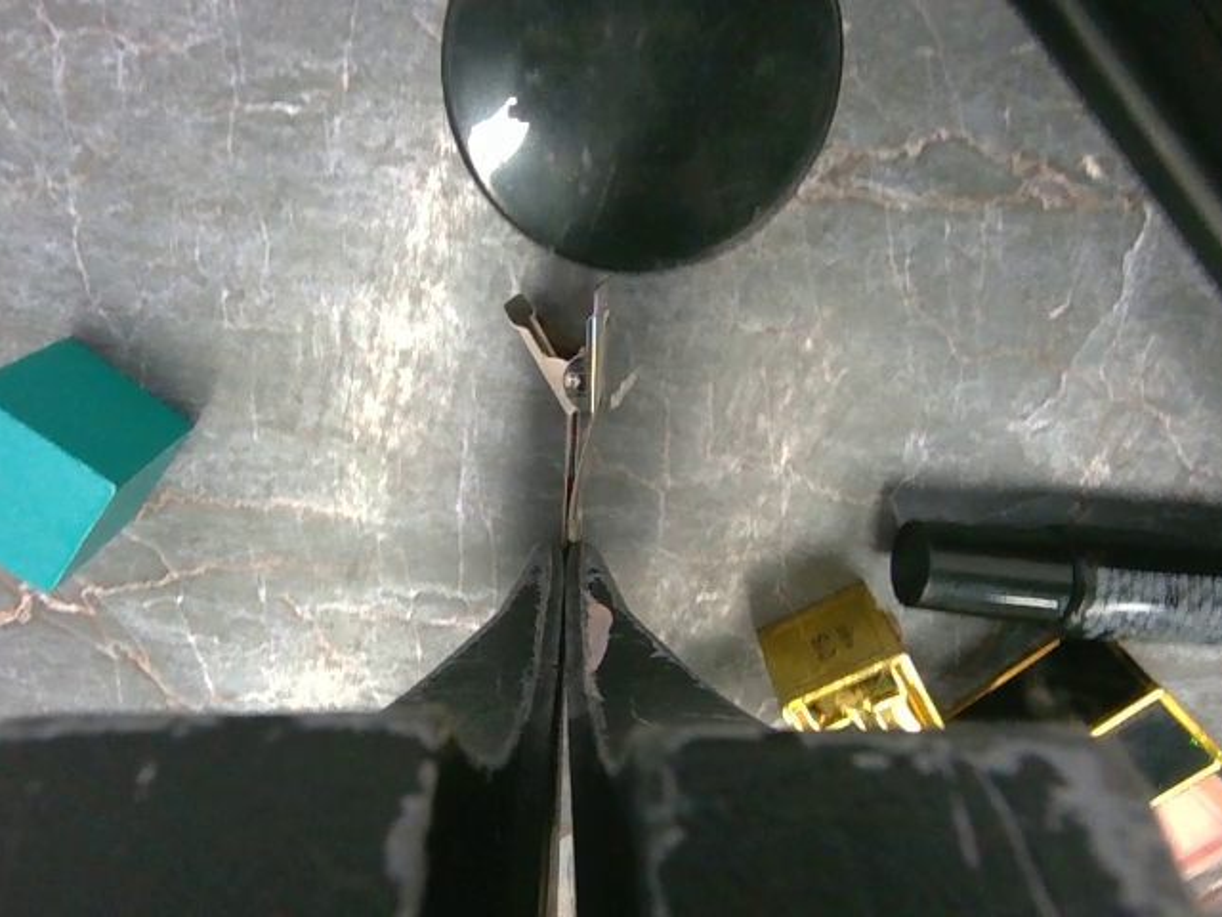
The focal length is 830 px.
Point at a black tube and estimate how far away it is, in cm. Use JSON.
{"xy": [1121, 587], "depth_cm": 13.1}
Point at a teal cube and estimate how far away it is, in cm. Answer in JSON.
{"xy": [54, 447], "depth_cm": 11.8}
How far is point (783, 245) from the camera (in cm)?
12.9
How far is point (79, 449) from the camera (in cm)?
12.1
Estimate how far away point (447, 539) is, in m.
0.151
